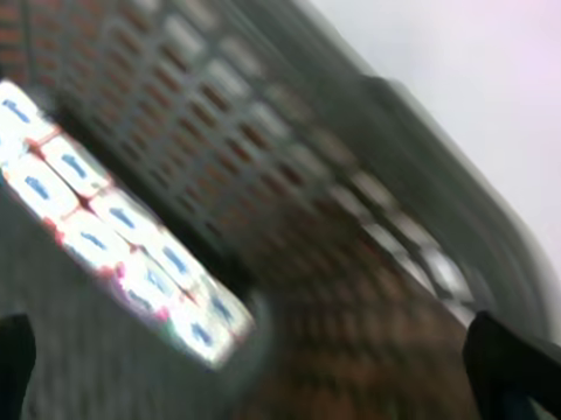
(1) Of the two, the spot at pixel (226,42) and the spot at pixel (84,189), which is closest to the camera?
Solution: the spot at pixel (226,42)
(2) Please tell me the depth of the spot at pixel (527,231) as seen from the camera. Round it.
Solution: approx. 0.41 m
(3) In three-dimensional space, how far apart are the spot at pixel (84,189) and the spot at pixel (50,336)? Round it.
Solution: approx. 0.12 m
